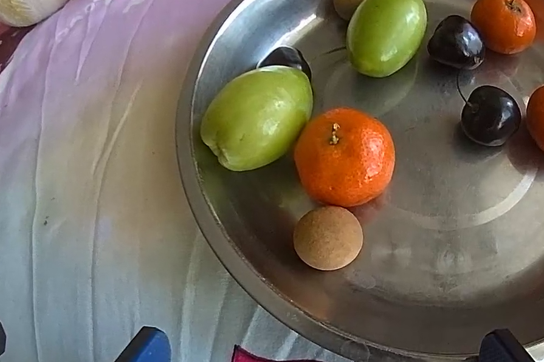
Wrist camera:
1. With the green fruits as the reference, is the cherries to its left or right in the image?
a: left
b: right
b
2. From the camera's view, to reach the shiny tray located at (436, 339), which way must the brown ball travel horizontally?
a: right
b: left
a
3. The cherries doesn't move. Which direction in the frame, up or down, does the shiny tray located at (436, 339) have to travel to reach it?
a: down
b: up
b
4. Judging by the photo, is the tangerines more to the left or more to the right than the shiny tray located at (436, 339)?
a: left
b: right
a
